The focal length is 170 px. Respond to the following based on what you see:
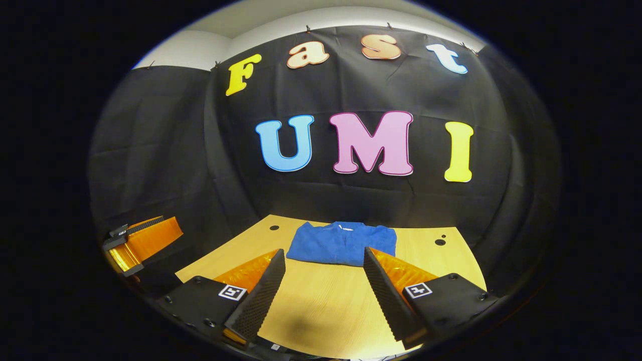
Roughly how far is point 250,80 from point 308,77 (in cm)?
38.6

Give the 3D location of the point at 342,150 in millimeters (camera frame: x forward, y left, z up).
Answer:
(689, -89, 174)

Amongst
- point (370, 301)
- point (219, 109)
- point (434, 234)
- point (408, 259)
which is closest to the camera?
point (370, 301)

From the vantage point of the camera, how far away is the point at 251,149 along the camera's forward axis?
2.733 ft

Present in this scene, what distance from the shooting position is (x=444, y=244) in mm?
505

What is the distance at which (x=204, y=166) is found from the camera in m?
0.80

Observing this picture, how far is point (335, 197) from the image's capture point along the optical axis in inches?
31.38

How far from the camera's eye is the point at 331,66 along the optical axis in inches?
22.15

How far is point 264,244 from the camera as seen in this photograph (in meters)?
0.67

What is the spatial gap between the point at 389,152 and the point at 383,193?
219 millimetres

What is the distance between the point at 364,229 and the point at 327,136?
0.54m

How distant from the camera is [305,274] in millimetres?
484

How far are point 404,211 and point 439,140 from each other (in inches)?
16.18

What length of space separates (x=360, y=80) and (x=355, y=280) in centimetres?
88.8

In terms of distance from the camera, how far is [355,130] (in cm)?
63.6

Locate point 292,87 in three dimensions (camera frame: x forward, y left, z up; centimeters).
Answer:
(65.6, 15.0, 55.0)

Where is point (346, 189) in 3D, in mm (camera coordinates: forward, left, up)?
(759, -113, -24)

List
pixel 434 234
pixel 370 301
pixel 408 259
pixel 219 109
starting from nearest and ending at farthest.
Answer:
pixel 370 301, pixel 408 259, pixel 434 234, pixel 219 109

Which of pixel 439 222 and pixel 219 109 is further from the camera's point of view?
pixel 219 109

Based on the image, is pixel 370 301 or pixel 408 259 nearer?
pixel 370 301

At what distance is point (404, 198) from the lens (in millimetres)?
671

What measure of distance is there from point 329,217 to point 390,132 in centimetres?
58.2

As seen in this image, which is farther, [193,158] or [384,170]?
[193,158]
